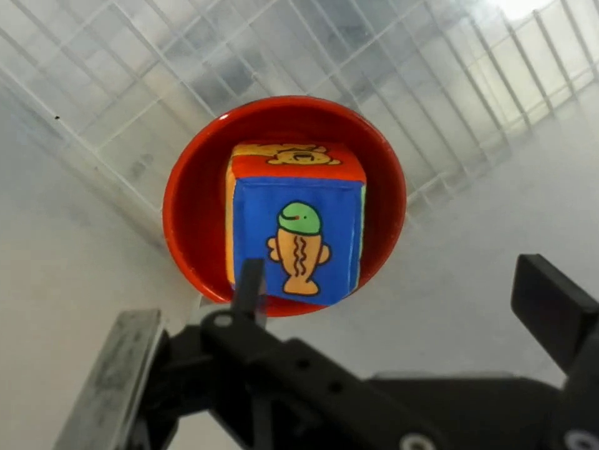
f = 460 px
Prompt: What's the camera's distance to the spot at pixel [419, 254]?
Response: 39 cm.

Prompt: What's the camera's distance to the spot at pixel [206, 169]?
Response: 29 cm.

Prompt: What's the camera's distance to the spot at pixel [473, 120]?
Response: 34 cm.

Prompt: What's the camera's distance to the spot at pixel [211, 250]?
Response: 32 cm.

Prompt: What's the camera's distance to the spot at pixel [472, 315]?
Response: 41 cm.

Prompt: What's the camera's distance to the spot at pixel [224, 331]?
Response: 11 cm.

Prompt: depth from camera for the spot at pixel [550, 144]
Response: 36 cm.

